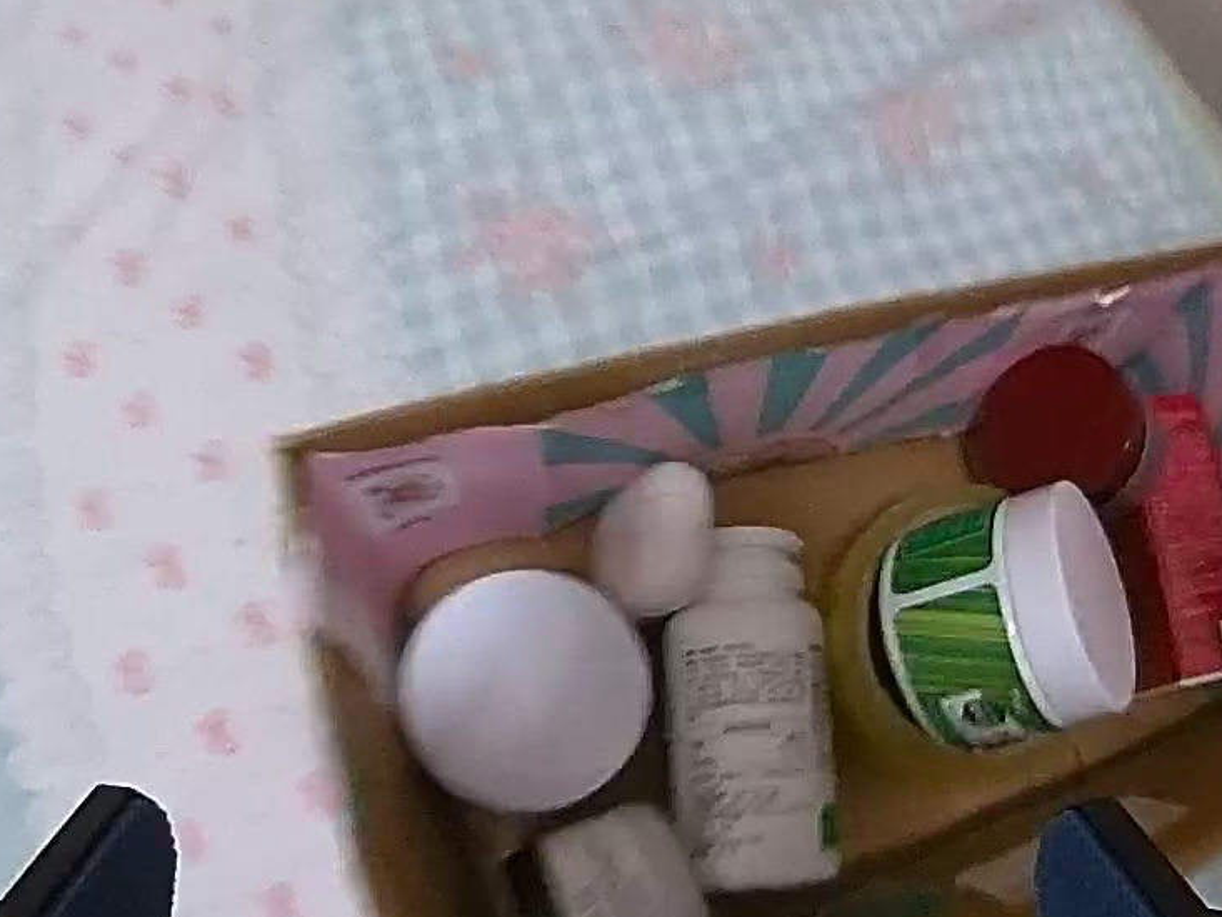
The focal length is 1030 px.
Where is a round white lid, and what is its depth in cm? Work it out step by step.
Pixel: (522, 679)
Opposite edges: (434, 779), (612, 601)
Size in pixels = sqrt((612 - 434)^2 + (779 - 601)^2) = 252 px
Actual size ≈ 7.1 cm
Distance from the camera = focal length * actual size / size in pixels = 1030 * 7.1 / 252 = 29.0 cm
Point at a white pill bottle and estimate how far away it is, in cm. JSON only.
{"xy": [747, 719], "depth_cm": 28.2}
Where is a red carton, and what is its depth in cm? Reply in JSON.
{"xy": [1189, 556], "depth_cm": 30.9}
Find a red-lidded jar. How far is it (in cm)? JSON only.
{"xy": [1054, 420], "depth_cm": 30.4}
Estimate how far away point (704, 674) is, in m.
0.291
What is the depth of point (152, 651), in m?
0.322
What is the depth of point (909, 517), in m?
0.313
